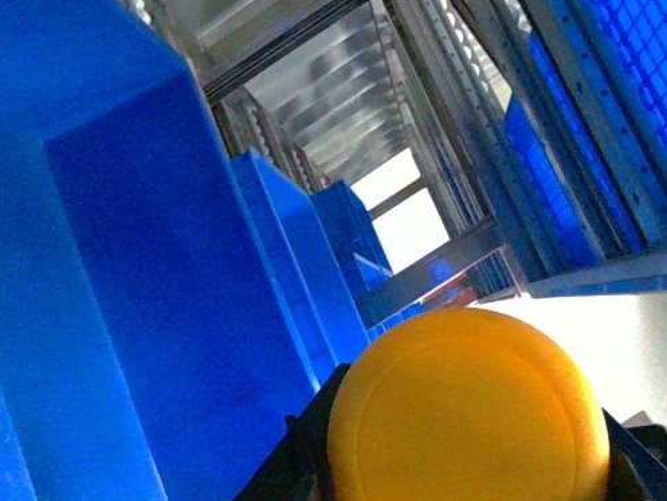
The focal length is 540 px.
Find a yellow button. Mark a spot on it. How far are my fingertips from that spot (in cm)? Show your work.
Where the fingertips would meet: pixel (439, 378), depth ≈ 10.2 cm
Yellow button: pixel (469, 437), depth ≈ 7.2 cm
Ahead = object depth - fingertip depth = 7.2 - 10.2 = -3.0 cm
Right of the fingertips ≈ 0.1 cm
Down from the fingertips ≈ 0.2 cm
Straight-line distance = √(ahead² + right² + down²) = √((-3.0)² + 0.1² + 0.2²) = 3.0 cm
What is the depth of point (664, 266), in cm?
44.0
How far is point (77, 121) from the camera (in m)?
0.560
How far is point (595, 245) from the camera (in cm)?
71.2
